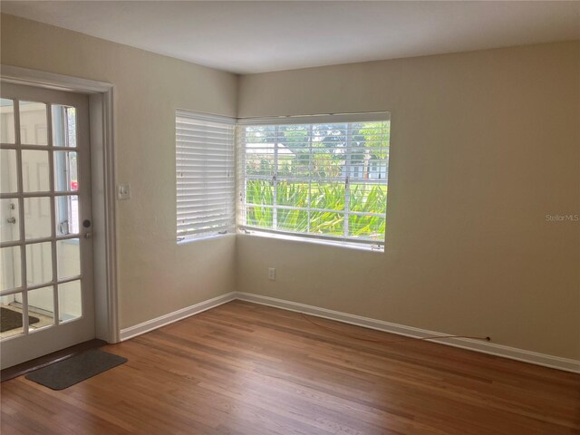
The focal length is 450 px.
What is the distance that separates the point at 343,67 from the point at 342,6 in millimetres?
1532

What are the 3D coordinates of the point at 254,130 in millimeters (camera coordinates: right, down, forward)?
(-379, -915, 4746)

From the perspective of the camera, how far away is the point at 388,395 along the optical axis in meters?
2.92

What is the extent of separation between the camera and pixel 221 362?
337 cm

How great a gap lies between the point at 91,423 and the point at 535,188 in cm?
336

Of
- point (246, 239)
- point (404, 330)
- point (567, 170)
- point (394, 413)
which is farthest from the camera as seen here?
point (246, 239)

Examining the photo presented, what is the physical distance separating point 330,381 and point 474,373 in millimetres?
1068

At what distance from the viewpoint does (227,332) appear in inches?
156

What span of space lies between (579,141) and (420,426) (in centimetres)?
224

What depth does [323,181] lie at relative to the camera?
4.35m

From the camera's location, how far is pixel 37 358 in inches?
130

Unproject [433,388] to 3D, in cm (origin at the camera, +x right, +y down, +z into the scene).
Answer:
(97, 115, 303)

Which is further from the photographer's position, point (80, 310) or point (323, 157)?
point (323, 157)

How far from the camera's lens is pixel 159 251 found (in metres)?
4.00

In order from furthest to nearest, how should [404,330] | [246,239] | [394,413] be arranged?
[246,239]
[404,330]
[394,413]

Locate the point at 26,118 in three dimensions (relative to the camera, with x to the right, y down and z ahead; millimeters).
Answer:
(-1814, -684, 3092)

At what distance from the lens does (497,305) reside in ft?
11.6

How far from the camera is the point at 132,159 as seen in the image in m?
3.67

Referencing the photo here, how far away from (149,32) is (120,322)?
2.26 metres

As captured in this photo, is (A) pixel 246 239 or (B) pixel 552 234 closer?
(B) pixel 552 234

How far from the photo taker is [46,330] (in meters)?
3.35

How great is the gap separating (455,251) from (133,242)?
2659 mm

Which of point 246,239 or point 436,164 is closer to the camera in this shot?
point 436,164
